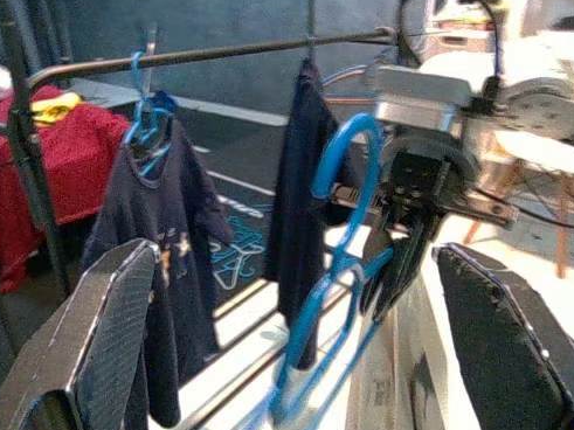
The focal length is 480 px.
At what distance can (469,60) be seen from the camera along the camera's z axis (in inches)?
13.27

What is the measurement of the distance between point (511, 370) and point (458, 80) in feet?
0.789

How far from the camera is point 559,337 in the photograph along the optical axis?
0.262 ft

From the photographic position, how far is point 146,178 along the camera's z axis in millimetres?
742

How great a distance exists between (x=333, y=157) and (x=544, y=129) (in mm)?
206

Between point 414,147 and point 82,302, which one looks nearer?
point 82,302

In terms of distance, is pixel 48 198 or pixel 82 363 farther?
pixel 48 198

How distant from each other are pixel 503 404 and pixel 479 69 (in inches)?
11.20

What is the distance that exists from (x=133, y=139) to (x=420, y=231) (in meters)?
0.548

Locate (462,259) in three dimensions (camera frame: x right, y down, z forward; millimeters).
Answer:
(38, 10, 106)

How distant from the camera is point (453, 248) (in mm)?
114

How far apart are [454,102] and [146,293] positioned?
0.236 metres

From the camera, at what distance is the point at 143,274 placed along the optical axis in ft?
0.341

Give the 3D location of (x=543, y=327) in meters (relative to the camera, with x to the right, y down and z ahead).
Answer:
(0.042, 0.019, 0.081)

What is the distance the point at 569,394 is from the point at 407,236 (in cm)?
23.1

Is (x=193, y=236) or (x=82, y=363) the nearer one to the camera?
(x=82, y=363)

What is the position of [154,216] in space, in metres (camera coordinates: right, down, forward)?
(-0.211, 0.002, 0.747)

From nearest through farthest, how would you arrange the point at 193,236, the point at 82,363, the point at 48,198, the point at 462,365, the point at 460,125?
1. the point at 82,363
2. the point at 462,365
3. the point at 460,125
4. the point at 48,198
5. the point at 193,236

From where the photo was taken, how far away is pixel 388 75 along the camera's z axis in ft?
0.928

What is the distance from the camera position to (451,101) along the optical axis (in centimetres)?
28.3

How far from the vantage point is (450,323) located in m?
0.105

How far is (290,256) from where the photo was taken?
90.6 centimetres

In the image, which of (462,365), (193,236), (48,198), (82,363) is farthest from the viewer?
(193,236)
